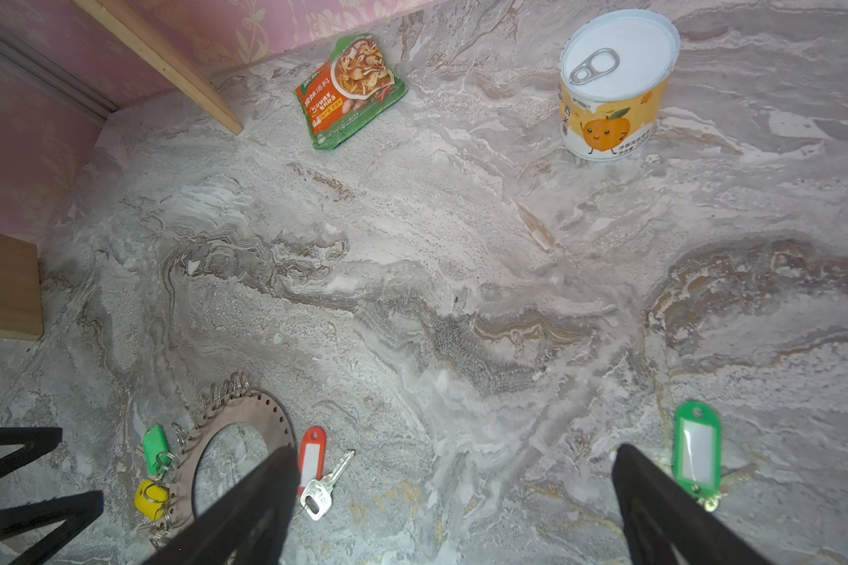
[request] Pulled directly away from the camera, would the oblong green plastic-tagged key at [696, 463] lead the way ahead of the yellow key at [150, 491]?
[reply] No.
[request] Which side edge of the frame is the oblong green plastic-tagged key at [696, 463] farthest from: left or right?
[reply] Left.
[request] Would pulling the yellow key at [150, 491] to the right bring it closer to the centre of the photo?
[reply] Yes.
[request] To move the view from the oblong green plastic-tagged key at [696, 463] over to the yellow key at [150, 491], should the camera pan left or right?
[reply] Left.
